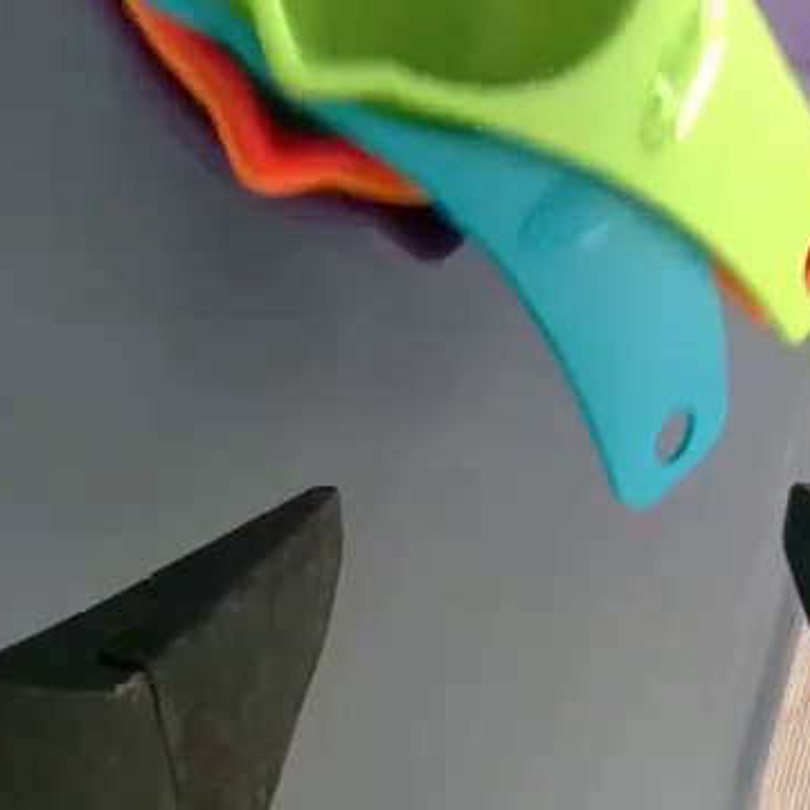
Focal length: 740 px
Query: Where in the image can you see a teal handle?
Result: column 619, row 338
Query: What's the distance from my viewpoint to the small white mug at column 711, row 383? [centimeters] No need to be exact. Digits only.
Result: no small white mug in this image
